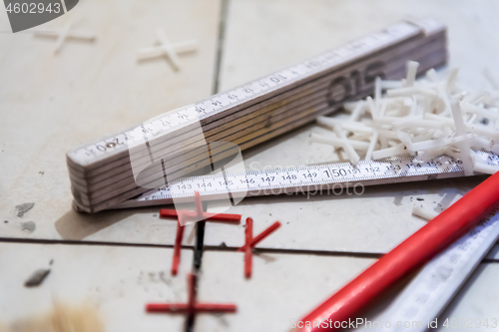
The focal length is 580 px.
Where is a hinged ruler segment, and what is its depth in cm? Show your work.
Pixel: (244, 94)
Opposite edges: (70, 160), (420, 28)
Apparent size = √((420 - 70)² + (160 - 28)²) = 374 px
True size ≈ 19.2 cm
Depth = focal length × true size / apparent size = 580 × 19.2 / 374 = 29.8 cm
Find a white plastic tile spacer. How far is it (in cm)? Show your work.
Pixel: (66, 35)
Opposite edges: (36, 35), (94, 34)
Apparent size = √((94 - 36)² + (35 - 34)²) = 58 px
True size ≈ 3.8 cm
Depth = focal length × true size / apparent size = 580 × 3.8 / 58 = 38.0 cm
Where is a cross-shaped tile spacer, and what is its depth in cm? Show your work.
Pixel: (190, 303)
Opposite edges: (146, 305), (234, 304)
Apparent size = √((234 - 146)² + (305 - 304)²) = 88 px
True size ≈ 3.8 cm
Depth = focal length × true size / apparent size = 580 × 3.8 / 88 = 25.0 cm
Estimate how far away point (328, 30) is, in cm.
40.4
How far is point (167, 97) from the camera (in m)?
0.345
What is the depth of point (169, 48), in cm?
37.7
